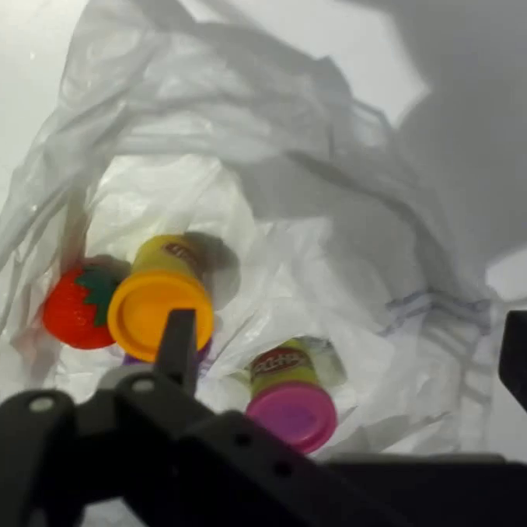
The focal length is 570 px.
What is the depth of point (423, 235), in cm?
26.4
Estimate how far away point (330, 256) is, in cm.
29.7
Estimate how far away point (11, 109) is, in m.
0.276
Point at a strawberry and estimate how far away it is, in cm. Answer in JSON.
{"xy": [74, 312], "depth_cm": 28.9}
